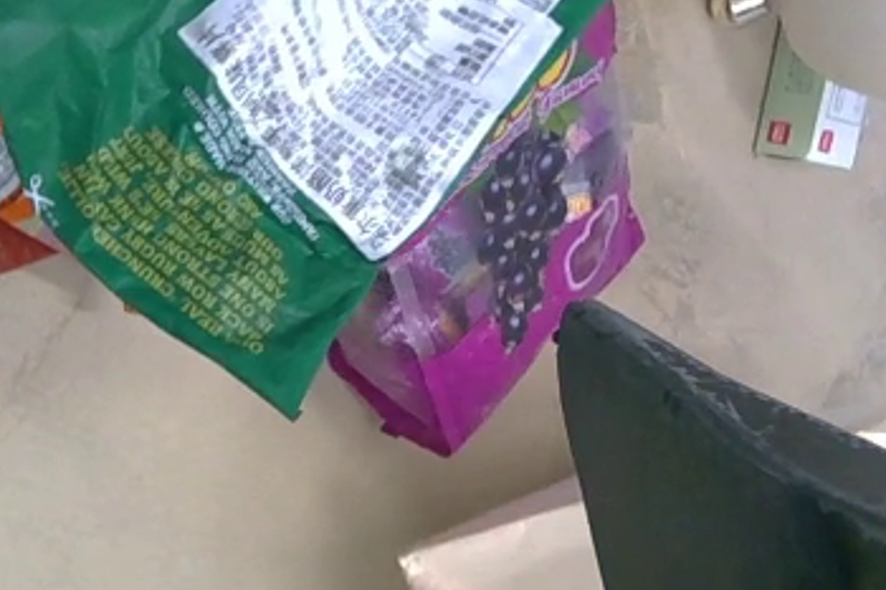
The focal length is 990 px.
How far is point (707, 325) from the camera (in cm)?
57.3
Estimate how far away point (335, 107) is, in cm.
23.9
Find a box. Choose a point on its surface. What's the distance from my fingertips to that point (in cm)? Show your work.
Where the fingertips would meet: at (264, 324), depth ≈ 14.8 cm
Box: at (808, 112), depth ≈ 54.7 cm
Forward = object depth - fingertip depth = 54.7 - 14.8 = 39.9 cm
Right of the fingertips ≈ 28.2 cm
Down from the fingertips ≈ -5.0 cm
Distance = sqrt(forward^2 + right^2 + down^2) = sqrt(39.9^2 + 28.2^2 + (-5.0)^2) = 49.1 cm
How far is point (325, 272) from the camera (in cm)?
22.6
